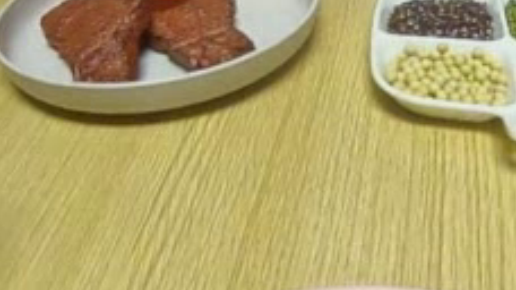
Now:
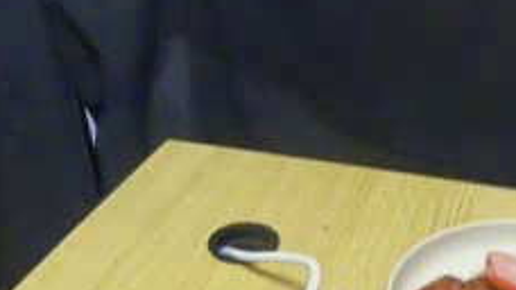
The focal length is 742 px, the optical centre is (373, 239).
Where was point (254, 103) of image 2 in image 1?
out of view
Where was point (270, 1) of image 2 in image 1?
out of view
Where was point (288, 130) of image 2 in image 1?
out of view
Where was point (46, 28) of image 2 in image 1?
out of view
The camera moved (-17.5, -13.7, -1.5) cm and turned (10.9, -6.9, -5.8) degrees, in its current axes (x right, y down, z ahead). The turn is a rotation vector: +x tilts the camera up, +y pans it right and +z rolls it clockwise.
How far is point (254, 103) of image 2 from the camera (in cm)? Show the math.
Match in image 1: out of view, so can't triangulate
Depth ≈ 86.4 cm
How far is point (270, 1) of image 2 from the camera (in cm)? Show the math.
Match in image 1: out of view, so can't triangulate
Depth ≈ 76.7 cm
